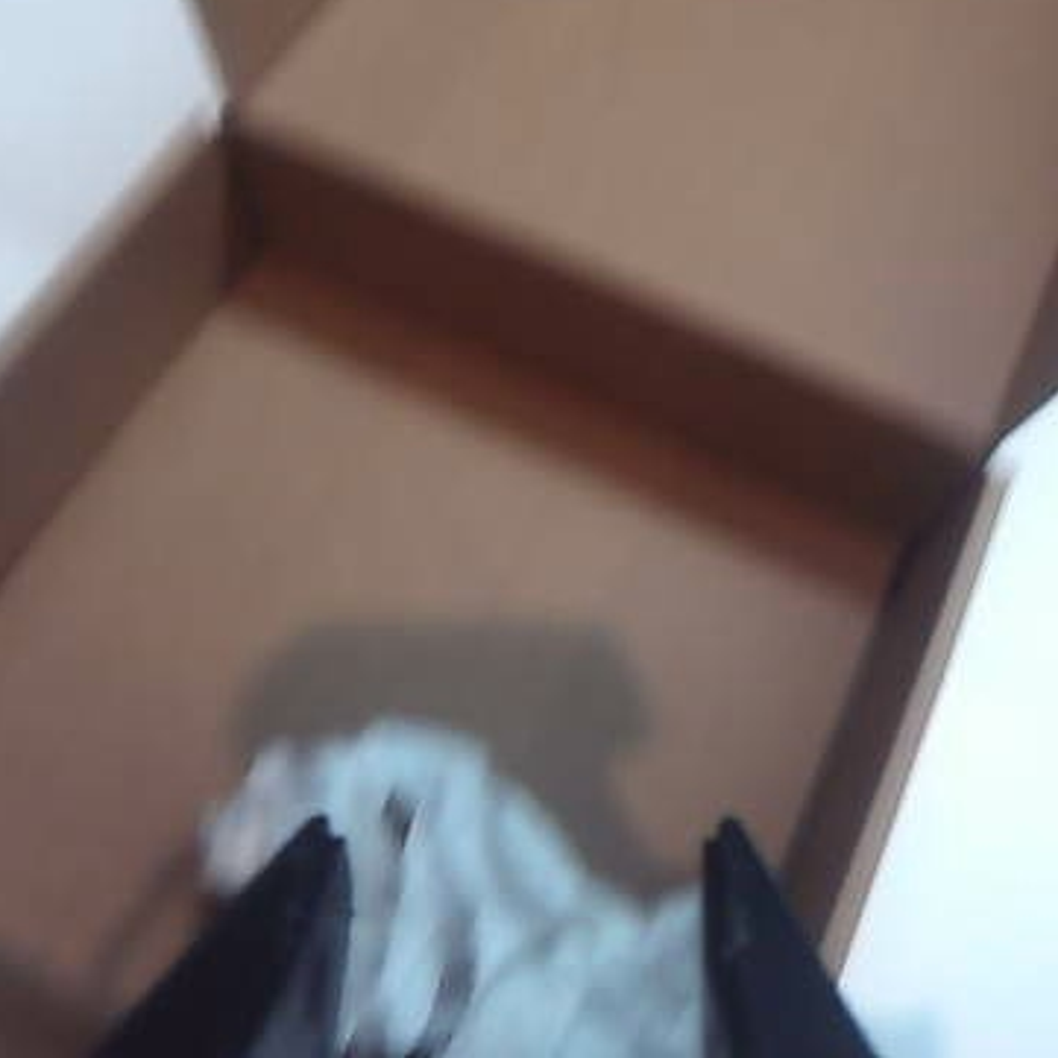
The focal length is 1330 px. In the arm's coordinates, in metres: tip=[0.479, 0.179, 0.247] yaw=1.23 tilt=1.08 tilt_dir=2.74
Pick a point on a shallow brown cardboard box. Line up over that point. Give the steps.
Shallow brown cardboard box: pixel (719, 33)
Spot straight below the gripper: (492, 1029)
Offset right in the picture: about 0.037 m
Offset up in the picture: about 0.227 m
Picture right, in the arm's axes = (cos(yaw), sin(yaw)) = (cos(1.23), sin(1.23)) = (0.334, 0.942)
Picture up, in the arm's axes = (-sin(yaw), cos(yaw)) = (-0.942, 0.334)
Move = offset right * picture right + offset up * picture up = 0.037 * (0.334, 0.942) + 0.227 * (-0.942, 0.334) = (-0.201, 0.111) m
New position = tip + move = (0.479, 0.179) + (-0.201, 0.111) = (0.278, 0.290) m
Length of the move = sqrt((-0.201)^2 + 0.111^2) = 0.230 m
Lined up already (within 0.02 m)? 0.230 >= 0.02, so no
